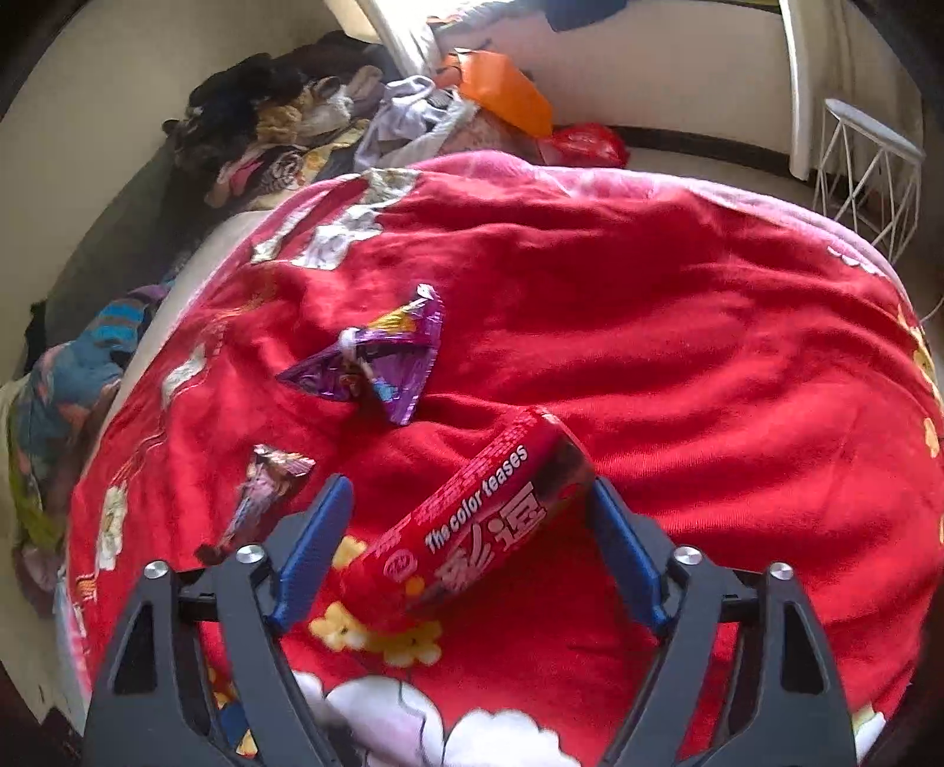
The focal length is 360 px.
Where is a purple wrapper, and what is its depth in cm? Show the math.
Position in the image: (377, 366)
Endpoints: (352, 327), (412, 417)
Size in the image = √((412 − 352)² + (417 − 327)²) = 108 px
Real size ≈ 4.7 cm
Distance from the camera = focal length × real size ÷ size in the image = 360 × 4.7 ÷ 108 = 15.7 cm
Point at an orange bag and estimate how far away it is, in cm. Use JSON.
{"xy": [502, 88], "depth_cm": 92.0}
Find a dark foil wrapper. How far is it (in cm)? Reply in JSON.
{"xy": [265, 489], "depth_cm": 15.0}
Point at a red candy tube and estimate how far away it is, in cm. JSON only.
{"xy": [478, 520], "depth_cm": 9.3}
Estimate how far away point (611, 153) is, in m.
0.992
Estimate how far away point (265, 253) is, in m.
0.379
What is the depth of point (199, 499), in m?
0.174
